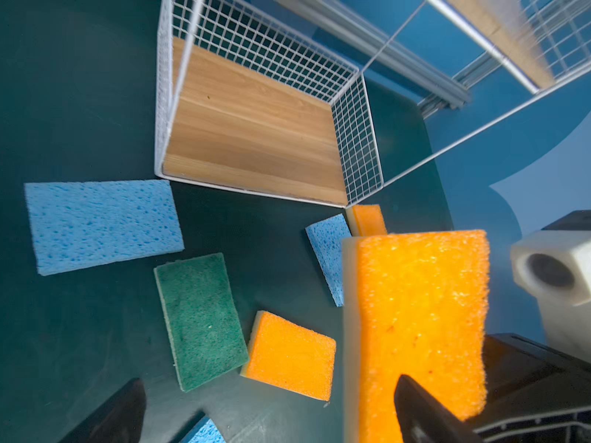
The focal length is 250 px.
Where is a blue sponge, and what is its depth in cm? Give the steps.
Pixel: (96, 222)
Opposite edges: (97, 182), (111, 262)
Size in the image = sqrt((111 - 97)^2 + (262 - 182)^2) = 81 px
Physical size: about 7.3 cm
Depth = focal length * physical size / size in the image = 250 * 7.3 / 81 = 22.5 cm
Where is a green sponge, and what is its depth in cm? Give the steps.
Pixel: (209, 349)
Opposite edges: (167, 329), (237, 314)
Size in the image = sqrt((237 - 167)^2 + (329 - 314)^2) = 72 px
Physical size: about 6.8 cm
Depth = focal length * physical size / size in the image = 250 * 6.8 / 72 = 23.6 cm
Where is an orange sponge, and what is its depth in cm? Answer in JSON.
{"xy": [290, 353], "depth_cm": 28.6}
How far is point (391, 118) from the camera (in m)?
0.57
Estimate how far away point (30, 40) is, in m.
0.25
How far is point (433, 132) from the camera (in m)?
0.65
